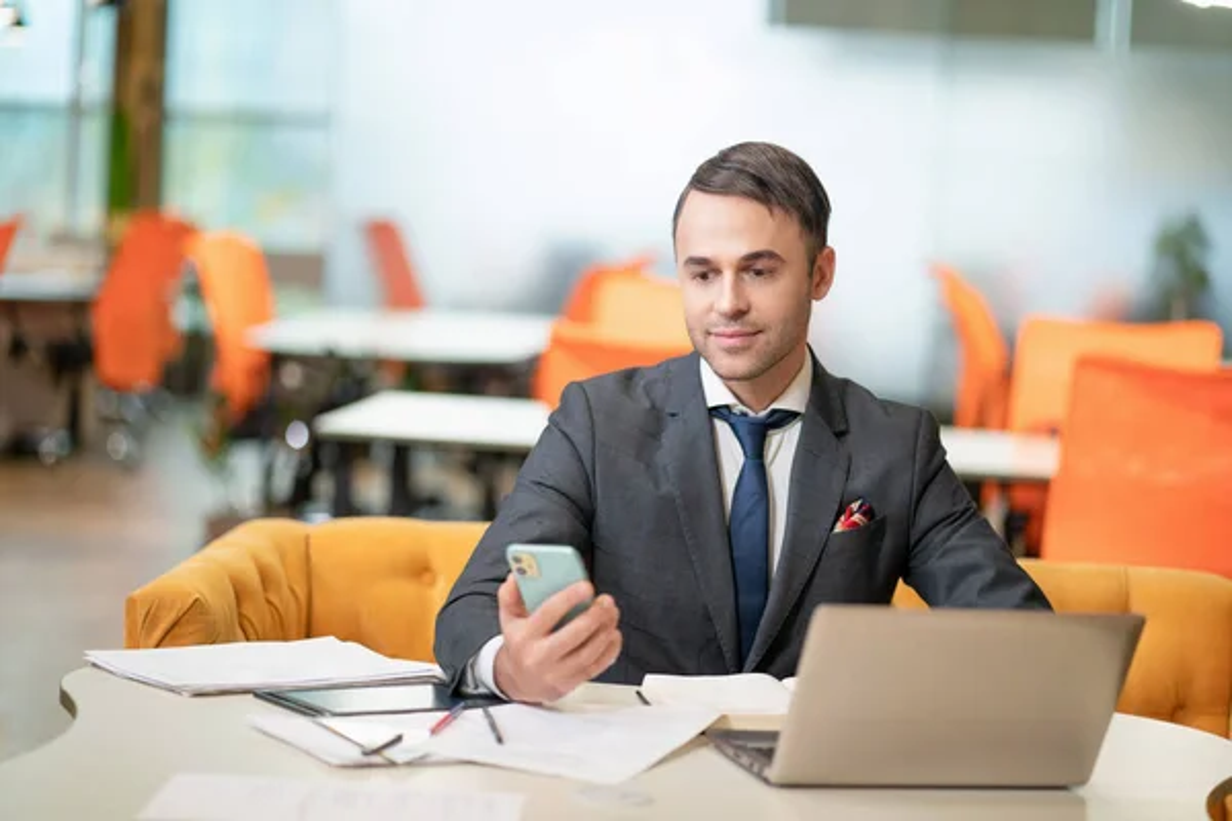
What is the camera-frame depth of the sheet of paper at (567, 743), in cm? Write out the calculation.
Edge pixels: (426, 741), (684, 745)
Real span across the line of sight: about 27.3 cm
Apparent span = sqrt((684 - 426)^2 + (745 - 741)^2) = 258 px
Focal length: about 1920 px
Depth = focal length * real span / apparent span = 1920 * 27.3 / 258 = 203.2 cm
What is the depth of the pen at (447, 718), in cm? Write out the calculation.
Edge pixels: (429, 735), (464, 704)
Real span across the line of sight: about 5.0 cm
Apparent span = sqrt((464 - 429)^2 + (735 - 704)^2) = 47 px
Depth = focal length * real span / apparent span = 1920 * 5.0 / 47 = 204.3 cm
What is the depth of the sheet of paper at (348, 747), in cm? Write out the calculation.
Edge pixels: (251, 725), (427, 735)
Real span across the line of sight: about 18.6 cm
Apparent span = sqrt((427 - 251)^2 + (735 - 725)^2) = 176 px
Depth = focal length * real span / apparent span = 1920 * 18.6 / 176 = 202.9 cm
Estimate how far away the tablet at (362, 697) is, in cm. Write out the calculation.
Edge pixels: (283, 708), (496, 697)
Real span across the line of sight: about 24.1 cm
Apparent span = sqrt((496 - 283)^2 + (708 - 697)^2) = 213 px
Depth = focal length * real span / apparent span = 1920 * 24.1 / 213 = 217.2 cm
